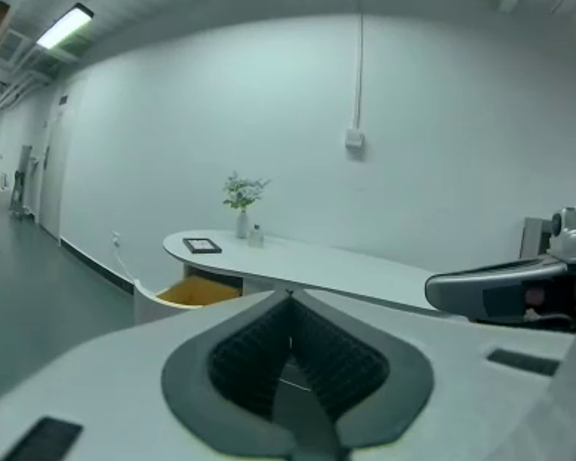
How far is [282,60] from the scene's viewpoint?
1108mm

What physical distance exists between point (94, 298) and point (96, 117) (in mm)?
1686

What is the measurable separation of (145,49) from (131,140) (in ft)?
2.961

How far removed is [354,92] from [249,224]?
947 mm

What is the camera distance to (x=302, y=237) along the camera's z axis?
3.927ft

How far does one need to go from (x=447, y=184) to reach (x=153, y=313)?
1320 millimetres

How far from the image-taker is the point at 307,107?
110.9cm

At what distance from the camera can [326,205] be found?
1146 mm

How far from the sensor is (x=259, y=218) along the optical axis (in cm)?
124.6

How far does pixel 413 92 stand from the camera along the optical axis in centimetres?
95.5

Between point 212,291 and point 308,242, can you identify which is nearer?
point 212,291

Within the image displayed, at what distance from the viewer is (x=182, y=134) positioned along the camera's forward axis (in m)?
1.332

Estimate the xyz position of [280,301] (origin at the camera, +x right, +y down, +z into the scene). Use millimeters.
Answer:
(-3, 33, 103)

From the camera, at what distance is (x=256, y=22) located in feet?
3.660

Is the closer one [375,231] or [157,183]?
[375,231]

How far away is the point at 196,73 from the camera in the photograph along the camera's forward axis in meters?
1.268

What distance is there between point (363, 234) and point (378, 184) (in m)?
0.267

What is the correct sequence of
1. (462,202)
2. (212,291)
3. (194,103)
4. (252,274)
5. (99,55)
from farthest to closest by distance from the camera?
1. (99,55)
2. (194,103)
3. (462,202)
4. (212,291)
5. (252,274)

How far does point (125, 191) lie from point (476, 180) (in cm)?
234.9

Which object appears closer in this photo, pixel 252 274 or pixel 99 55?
pixel 252 274

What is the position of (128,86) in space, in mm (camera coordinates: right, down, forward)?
(-1458, -1222, 1467)

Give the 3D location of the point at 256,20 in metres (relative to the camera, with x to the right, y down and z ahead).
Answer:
(-0.219, -1.439, 1.112)

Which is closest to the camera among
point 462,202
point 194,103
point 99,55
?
point 462,202
